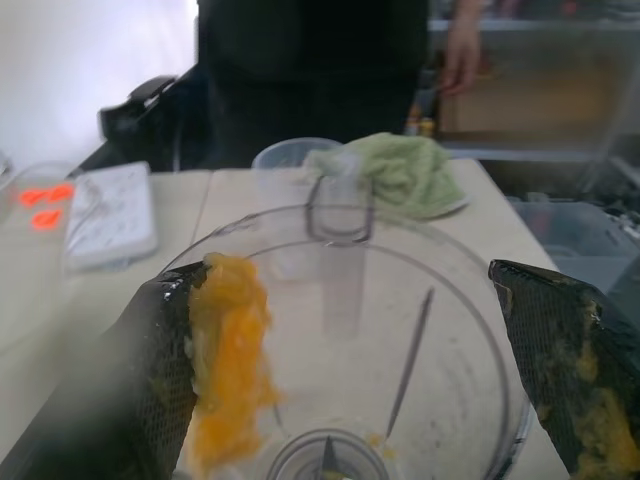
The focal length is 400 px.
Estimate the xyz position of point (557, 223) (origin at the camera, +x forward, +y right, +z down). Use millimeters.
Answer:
(1074, 663, -57)

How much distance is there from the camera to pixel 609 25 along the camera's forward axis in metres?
1.04

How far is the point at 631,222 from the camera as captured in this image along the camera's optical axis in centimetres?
109.5

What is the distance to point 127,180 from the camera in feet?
1.61

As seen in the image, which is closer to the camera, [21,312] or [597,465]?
[597,465]

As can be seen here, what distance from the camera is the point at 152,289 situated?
72mm

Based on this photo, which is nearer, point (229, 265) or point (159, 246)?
point (229, 265)

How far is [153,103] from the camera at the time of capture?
101.2cm

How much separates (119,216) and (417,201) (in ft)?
1.10

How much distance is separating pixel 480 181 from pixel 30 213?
1.887 feet

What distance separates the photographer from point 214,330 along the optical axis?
8.7cm

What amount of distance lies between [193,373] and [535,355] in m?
0.07

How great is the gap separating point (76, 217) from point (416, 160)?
406 mm

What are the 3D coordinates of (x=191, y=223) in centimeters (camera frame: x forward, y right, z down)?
(45.1, -14.6, -2.4)

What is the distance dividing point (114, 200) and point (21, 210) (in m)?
0.13

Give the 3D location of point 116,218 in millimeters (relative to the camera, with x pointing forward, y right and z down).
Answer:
(428, -221, -28)

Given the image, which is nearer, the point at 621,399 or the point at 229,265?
the point at 621,399

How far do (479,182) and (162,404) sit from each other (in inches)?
20.84

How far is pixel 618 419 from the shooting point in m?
0.06

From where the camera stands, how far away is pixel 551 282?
7.6 cm

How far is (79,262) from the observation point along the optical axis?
1.261 ft

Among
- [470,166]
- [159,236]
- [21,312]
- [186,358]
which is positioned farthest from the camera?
[470,166]

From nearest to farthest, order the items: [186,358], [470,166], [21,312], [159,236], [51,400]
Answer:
[51,400] < [186,358] < [21,312] < [159,236] < [470,166]
